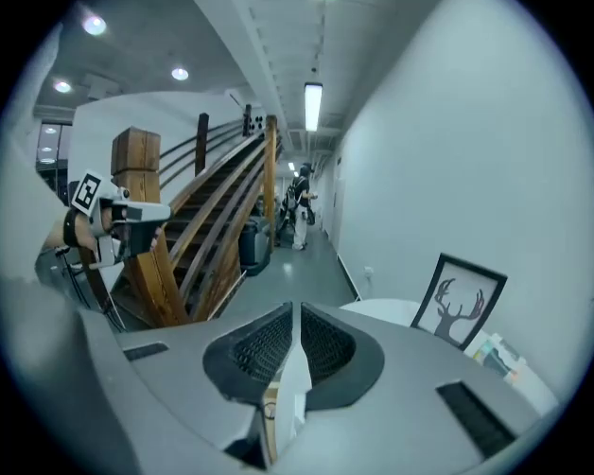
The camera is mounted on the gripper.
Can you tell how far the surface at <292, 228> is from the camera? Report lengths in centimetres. 273 centimetres
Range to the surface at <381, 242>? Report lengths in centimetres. 101 centimetres
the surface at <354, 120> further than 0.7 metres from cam Yep
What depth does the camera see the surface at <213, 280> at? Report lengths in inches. 42 inches
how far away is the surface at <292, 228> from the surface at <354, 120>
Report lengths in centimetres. 205 centimetres
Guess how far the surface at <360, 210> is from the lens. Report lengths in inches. 58 inches
